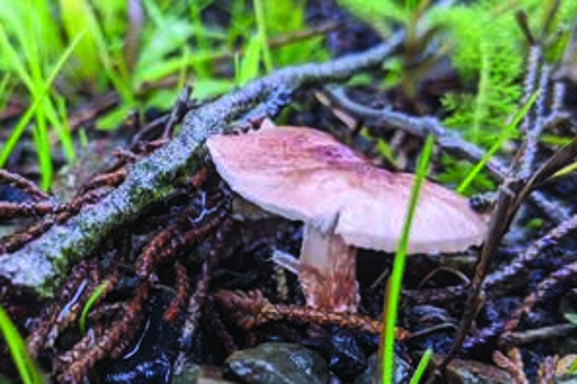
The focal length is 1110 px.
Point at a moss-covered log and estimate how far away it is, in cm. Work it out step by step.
Location: (166, 172)
Edges: (2, 277), (396, 36)
Size in pixels = sqrt((396 - 2)**2 + (277 - 36)**2) = 462 px
Real size ~ 10.8 cm
Distance = focal length * real size / size in pixels = 1110 * 10.8 / 462 = 25.9 cm
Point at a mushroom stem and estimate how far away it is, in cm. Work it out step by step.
Location: (328, 269)
Edges: (310, 223), (340, 310)
Size in pixels = sqrt((340 - 310)**2 + (310 - 223)**2) = 92 px
Real size ~ 2.2 cm
Distance = focal length * real size / size in pixels = 1110 * 2.2 / 92 = 26.5 cm
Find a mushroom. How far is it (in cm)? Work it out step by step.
Location: (338, 205)
Edges: (209, 153), (480, 242)
Size in pixels = sqrt((480 - 209)**2 + (242 - 153)**2) = 285 px
Real size ~ 6.3 cm
Distance = focal length * real size / size in pixels = 1110 * 6.3 / 285 = 24.5 cm
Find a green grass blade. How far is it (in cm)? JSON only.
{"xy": [396, 289], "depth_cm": 22.4}
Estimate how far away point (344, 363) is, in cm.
25.6
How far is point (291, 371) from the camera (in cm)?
24.4
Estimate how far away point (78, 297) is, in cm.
25.0
